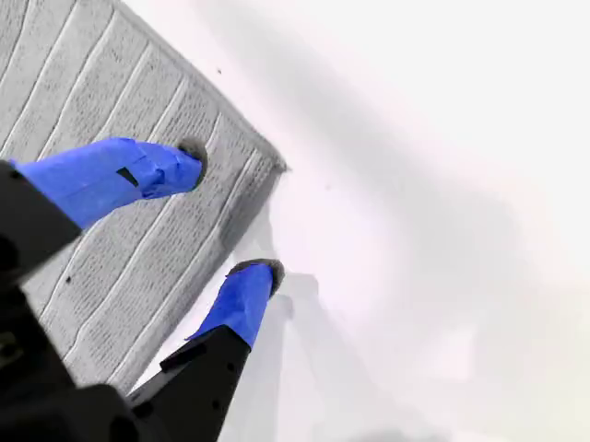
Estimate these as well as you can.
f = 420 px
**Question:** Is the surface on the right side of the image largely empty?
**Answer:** Yes, it is largely empty.

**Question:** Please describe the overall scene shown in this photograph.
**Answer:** A black gripper with two fingers wrapped in blue material reaches in from the left side of the view. Beneath and beside it lies a grey, striped, fabric-like item on a bright white surface. Soft shadows fall across the otherwise mostly empty surface.

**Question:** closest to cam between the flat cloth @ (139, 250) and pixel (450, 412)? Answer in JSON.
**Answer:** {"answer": "pixel (450, 412)"}

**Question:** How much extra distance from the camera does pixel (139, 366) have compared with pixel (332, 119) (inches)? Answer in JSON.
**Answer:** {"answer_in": 1.4}

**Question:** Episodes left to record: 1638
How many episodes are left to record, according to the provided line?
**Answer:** There are 1638 episodes left to record.

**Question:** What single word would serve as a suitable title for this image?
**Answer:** Gripper

